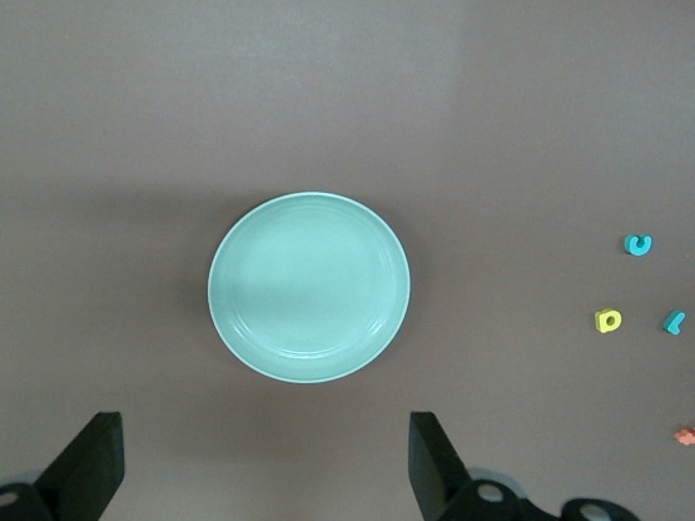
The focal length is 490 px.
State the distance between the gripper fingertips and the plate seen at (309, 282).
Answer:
Close to 333 millimeters.
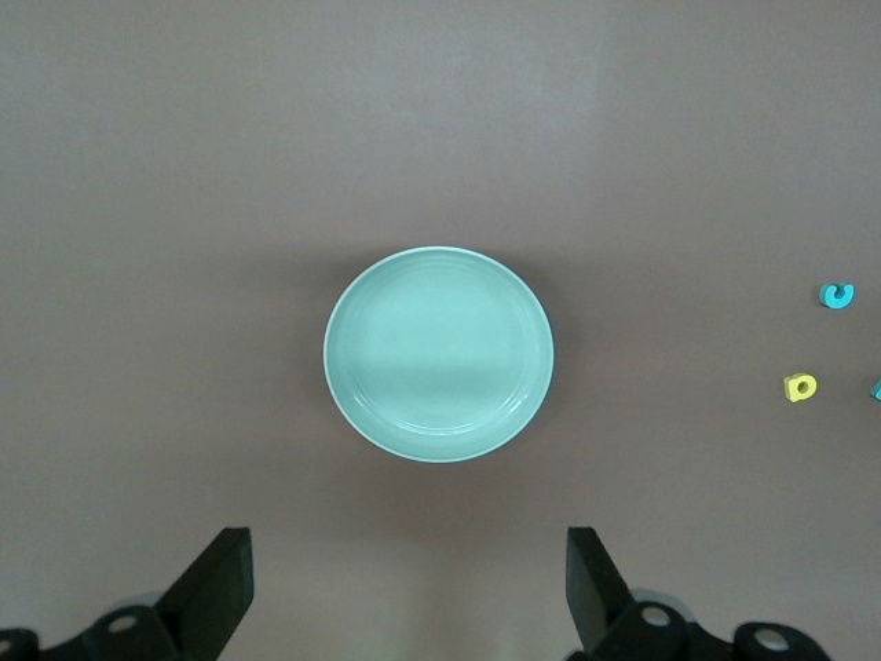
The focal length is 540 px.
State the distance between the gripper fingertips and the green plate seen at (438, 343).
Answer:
Close to 320 millimeters.
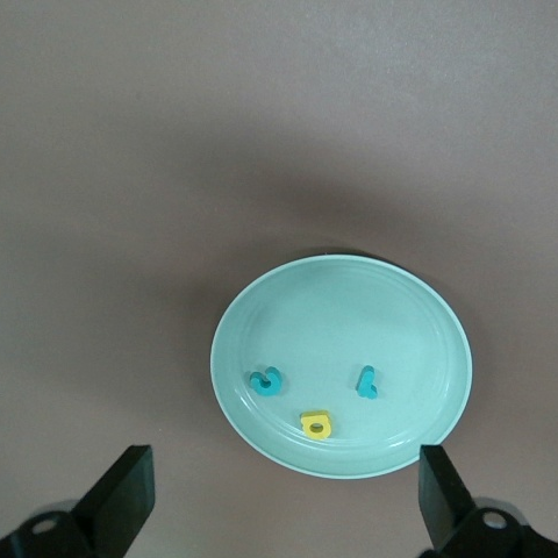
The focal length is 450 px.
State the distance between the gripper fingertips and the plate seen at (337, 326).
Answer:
Close to 191 millimeters.
